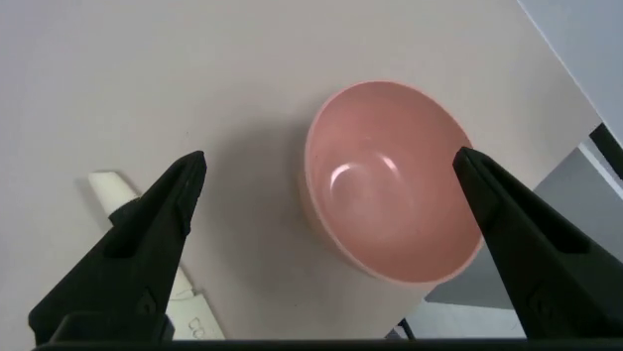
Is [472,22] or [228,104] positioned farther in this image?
[472,22]

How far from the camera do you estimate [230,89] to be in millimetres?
291

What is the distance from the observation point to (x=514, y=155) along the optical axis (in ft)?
1.286

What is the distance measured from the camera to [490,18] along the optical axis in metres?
0.464

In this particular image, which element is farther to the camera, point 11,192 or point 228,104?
point 228,104

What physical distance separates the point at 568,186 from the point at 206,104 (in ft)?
1.821

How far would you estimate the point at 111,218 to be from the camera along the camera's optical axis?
216 mm

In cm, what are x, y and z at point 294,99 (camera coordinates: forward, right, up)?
(31.1, -1.7, 7.2)

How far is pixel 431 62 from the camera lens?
15.44 inches

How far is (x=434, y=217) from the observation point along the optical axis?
0.895 feet

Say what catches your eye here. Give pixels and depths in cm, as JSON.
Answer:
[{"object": "bowl", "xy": [391, 215], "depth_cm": 29.2}]

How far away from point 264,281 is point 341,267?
67 millimetres

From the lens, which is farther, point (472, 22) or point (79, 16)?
point (472, 22)

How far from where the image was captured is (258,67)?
308mm

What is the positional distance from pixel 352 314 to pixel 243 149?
0.543 ft

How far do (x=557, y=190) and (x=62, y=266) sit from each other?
0.648 m

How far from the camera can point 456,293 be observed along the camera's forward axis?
0.890 metres

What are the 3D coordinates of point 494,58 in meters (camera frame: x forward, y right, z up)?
(0.438, 0.244, 0.156)
